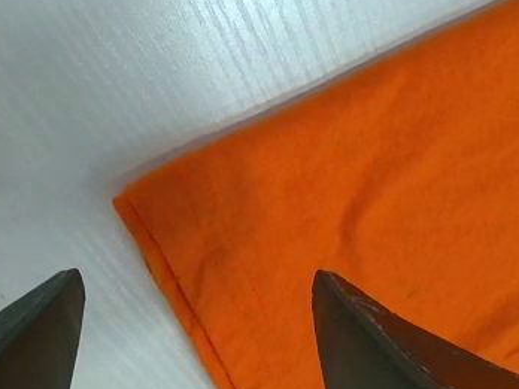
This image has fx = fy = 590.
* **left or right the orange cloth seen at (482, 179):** right
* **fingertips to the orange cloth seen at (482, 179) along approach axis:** 5 centimetres
